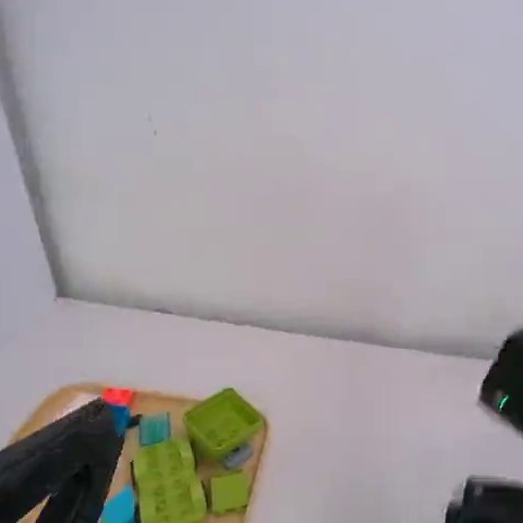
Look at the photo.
To line up with the blue block at (x=239, y=457), the gripper must shift left.
Measured along the approach axis, the fingertips are short of the blue block at (x=239, y=457) by 9.6 inches.
To point right at the blue block at (x=239, y=457), the image-frame shift for the gripper is down.
